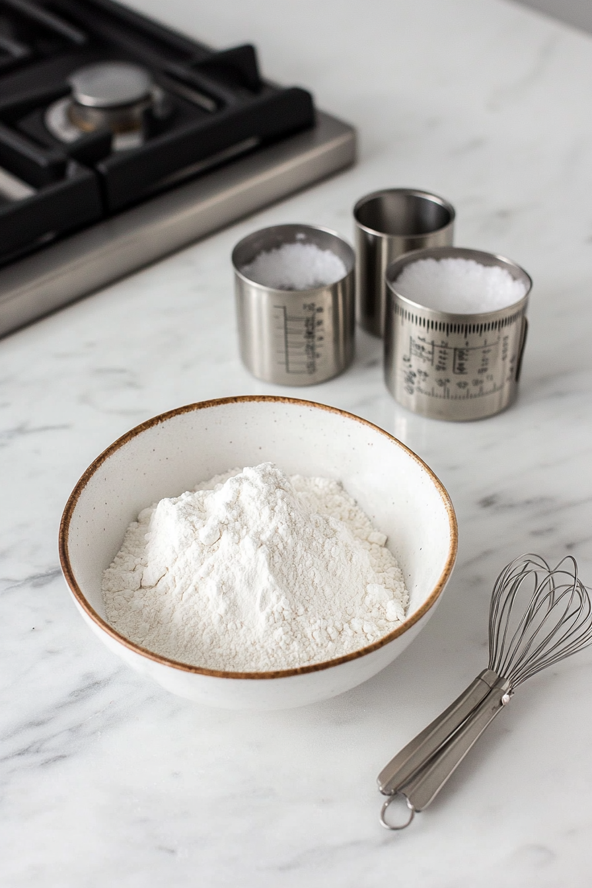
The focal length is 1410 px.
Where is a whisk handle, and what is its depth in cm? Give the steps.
Pixel: (454, 750)
Endpoints: (410, 803), (509, 683)
Apparent size = sqrt((509 - 410)**2 + (803 - 683)**2) = 156 px
Actual size ~ 7.0 cm
Depth = focal length * actual size / apparent size = 1410 * 7.0 / 156 = 63.3 cm
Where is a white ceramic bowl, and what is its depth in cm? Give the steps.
Pixel: (294, 451)
Endpoints: (62, 518), (456, 534)
Apparent size = sqrt((456 - 62)**2 + (534 - 518)**2) = 394 px
Actual size ~ 19.9 cm
Depth = focal length * actual size / apparent size = 1410 * 19.9 / 394 = 71.2 cm
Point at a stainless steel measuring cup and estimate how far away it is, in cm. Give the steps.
Pixel: (454, 348)
Endpoints: (450, 247), (455, 419)
Apparent size = sqrt((455 - 450)**2 + (419 - 247)**2) = 172 px
Actual size ~ 9.8 cm
Depth = focal length * actual size / apparent size = 1410 * 9.8 / 172 = 80.3 cm
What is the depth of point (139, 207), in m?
0.958
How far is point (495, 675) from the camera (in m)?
0.667
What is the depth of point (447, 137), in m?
1.080
